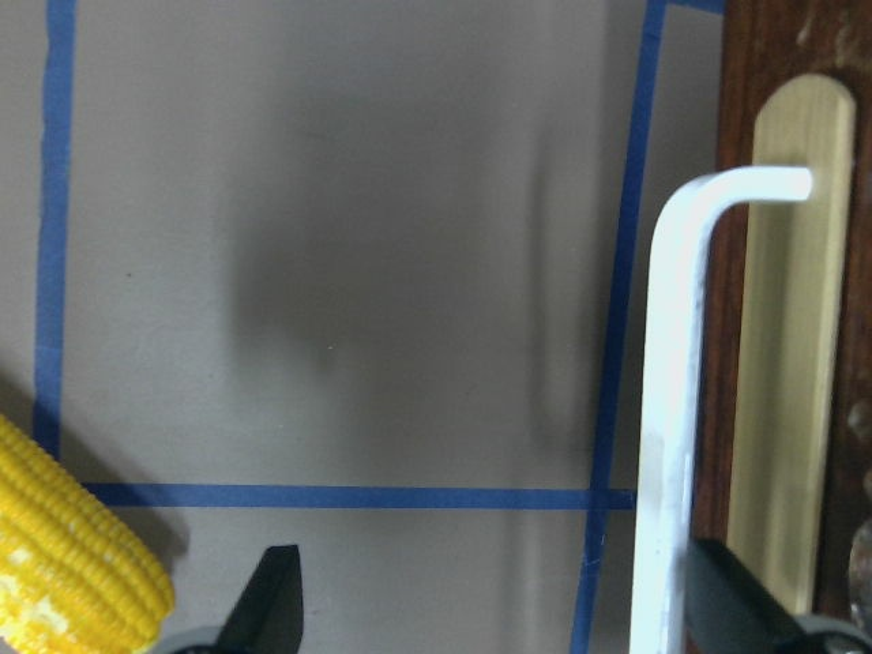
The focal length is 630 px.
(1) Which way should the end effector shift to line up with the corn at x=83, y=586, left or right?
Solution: left
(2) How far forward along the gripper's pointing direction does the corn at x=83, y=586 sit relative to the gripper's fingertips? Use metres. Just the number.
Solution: 0.05
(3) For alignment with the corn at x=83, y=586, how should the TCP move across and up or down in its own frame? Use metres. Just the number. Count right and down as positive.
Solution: -0.14, 0.04
